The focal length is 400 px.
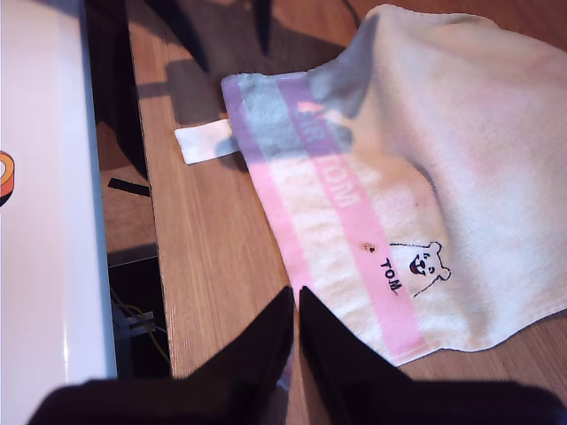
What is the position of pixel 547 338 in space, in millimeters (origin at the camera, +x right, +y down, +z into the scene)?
(148, 71, 230)

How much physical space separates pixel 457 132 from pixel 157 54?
0.23 m

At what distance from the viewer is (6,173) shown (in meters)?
0.25

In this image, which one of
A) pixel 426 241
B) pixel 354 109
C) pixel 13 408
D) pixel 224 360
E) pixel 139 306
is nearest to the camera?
pixel 224 360

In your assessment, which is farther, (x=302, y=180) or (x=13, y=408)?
(x=302, y=180)

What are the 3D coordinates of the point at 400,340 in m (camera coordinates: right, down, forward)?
(0.062, 0.070, 0.225)

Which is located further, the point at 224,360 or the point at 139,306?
the point at 139,306

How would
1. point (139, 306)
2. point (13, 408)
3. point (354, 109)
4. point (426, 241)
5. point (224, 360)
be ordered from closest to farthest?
point (224, 360), point (13, 408), point (426, 241), point (354, 109), point (139, 306)

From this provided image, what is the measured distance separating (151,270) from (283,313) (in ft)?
2.63

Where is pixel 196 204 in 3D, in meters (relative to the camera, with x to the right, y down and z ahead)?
(-0.060, -0.006, 0.257)

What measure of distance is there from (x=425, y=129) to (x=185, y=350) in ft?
0.65

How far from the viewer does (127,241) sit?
3.323 ft

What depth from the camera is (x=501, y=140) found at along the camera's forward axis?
10.03 inches

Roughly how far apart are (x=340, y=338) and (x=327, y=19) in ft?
1.04

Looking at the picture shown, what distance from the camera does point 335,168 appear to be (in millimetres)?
274

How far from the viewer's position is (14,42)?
1.000 ft

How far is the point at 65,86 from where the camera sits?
29.1cm

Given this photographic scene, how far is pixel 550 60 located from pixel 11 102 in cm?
37.3

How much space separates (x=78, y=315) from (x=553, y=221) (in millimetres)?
281

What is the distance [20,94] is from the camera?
283 millimetres

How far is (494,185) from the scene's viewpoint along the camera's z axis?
245 millimetres

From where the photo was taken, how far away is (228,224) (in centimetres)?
25.2

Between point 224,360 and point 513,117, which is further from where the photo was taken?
point 513,117
